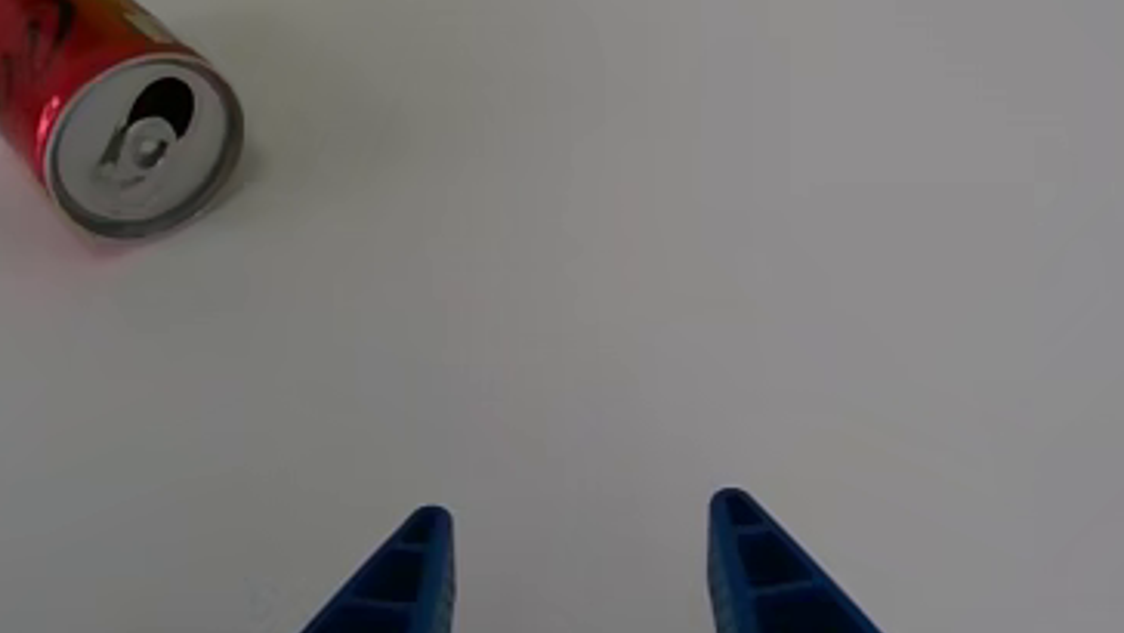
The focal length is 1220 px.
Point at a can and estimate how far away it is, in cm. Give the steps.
Pixel: (109, 109)
Edges: (13, 144), (144, 13)
Span in the image = sqrt((144 - 13)^2 + (144 - 13)^2) = 185 px
Real span: about 4.7 cm
Distance = focal length * real span / span in the image = 1220 * 4.7 / 185 = 31.0 cm
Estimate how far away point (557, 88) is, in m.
0.361
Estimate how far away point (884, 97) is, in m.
0.346
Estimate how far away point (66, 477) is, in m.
0.262
